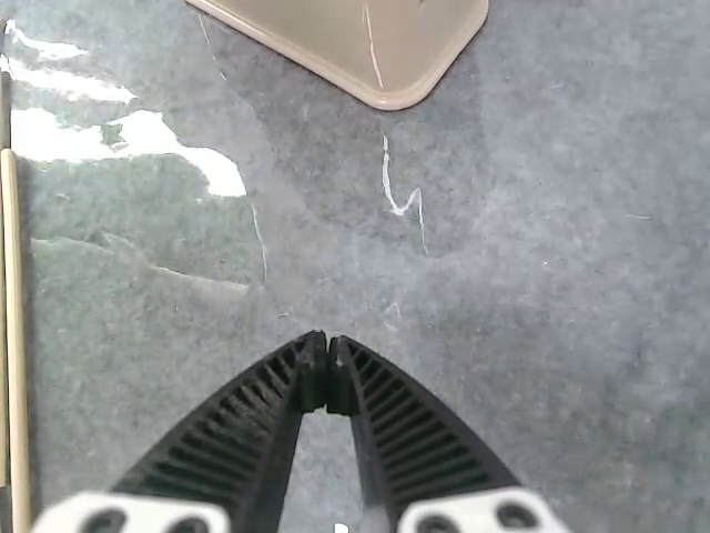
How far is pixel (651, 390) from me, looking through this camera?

6.5 inches

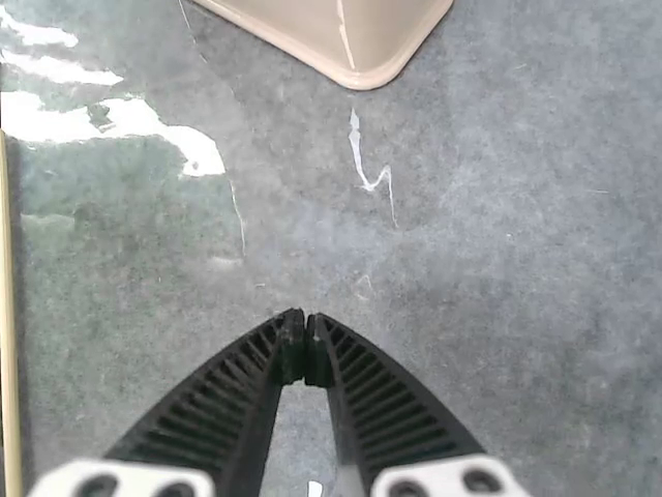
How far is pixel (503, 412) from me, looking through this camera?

6.4 inches

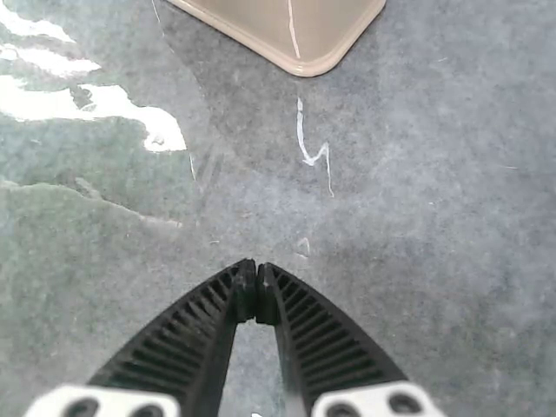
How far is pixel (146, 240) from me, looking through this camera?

7.4 inches

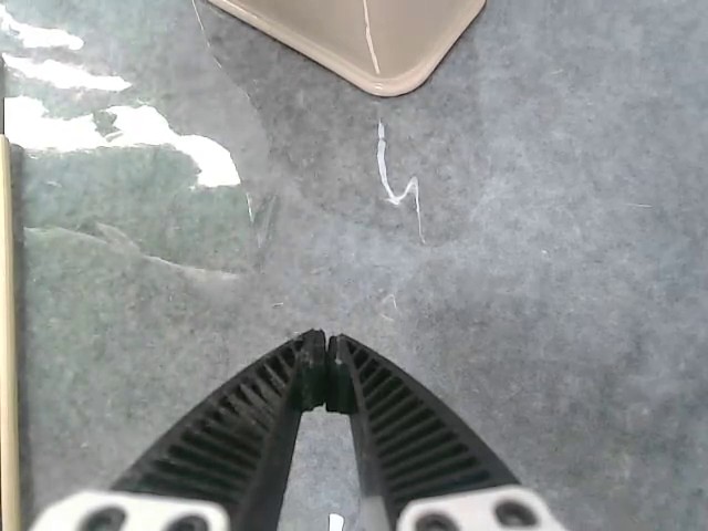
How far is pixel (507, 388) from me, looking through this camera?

6.6 inches

